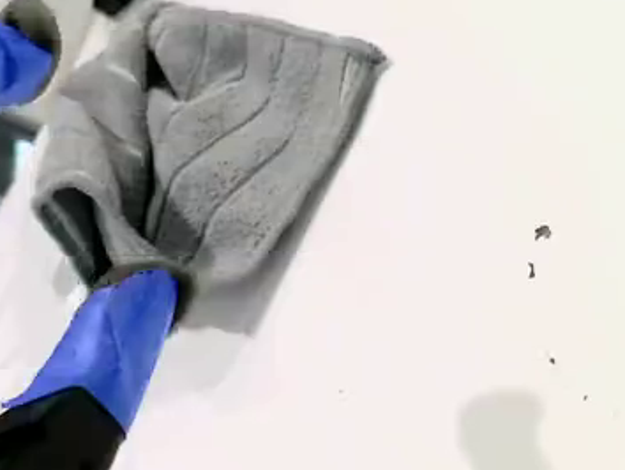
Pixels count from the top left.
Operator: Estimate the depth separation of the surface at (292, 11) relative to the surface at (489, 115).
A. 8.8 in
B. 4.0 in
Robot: B
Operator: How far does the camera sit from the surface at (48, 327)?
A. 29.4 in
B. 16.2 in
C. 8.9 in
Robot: B
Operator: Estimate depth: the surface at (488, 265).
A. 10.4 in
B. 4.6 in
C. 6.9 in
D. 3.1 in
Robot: C
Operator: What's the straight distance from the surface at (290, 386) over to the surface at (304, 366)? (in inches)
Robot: 0.3 in.
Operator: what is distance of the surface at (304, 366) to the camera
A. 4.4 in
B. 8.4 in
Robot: B
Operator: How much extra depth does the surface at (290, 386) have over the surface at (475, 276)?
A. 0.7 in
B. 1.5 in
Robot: B
